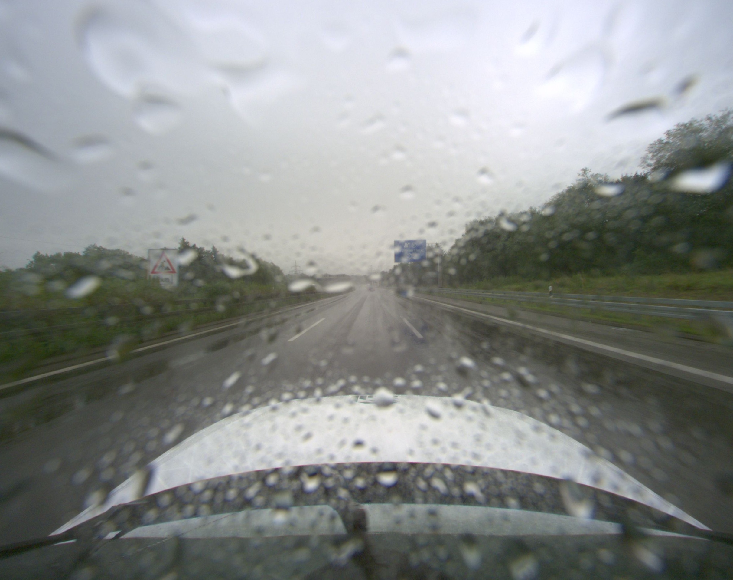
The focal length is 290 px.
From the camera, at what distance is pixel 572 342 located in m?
7.35

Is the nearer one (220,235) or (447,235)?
(220,235)

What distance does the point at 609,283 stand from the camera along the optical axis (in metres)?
17.3

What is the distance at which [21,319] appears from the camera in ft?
21.8

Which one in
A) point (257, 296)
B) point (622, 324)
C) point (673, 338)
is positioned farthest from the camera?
point (257, 296)

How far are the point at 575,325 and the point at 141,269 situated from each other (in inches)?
656

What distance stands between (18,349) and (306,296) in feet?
86.7

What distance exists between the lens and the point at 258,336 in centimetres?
2011

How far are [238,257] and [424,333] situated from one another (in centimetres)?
4044

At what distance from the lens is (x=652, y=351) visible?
6139 millimetres

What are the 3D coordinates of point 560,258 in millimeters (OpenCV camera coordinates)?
(22883, -3652, 34185)

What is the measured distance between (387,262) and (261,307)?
3258cm

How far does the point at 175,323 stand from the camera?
1098 centimetres

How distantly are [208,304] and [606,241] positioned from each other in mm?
36701

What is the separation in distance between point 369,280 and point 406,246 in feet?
28.0

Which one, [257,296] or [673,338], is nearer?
[673,338]

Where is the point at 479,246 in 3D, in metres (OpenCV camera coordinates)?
(22.30, -8.53, 57.58)

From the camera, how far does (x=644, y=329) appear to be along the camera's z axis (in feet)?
28.3

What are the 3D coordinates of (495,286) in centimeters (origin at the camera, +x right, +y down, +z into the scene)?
(1475, -40, 3337)

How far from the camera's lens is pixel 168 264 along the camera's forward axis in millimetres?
12370

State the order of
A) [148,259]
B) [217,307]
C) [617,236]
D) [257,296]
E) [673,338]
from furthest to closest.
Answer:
1. [617,236]
2. [257,296]
3. [217,307]
4. [148,259]
5. [673,338]

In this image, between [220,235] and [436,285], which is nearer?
[220,235]

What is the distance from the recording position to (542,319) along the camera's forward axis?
1174 centimetres
